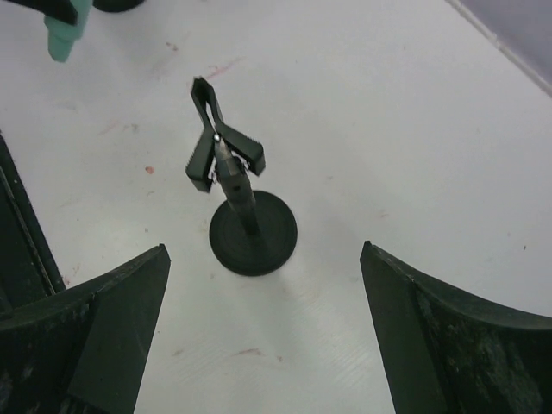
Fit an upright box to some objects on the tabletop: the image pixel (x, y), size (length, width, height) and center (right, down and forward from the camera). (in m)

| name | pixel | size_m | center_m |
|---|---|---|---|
| black wine bottle stopper stand | [253, 233] | [0.155, 0.108, 0.227] | [-0.030, -0.027, 0.333] |

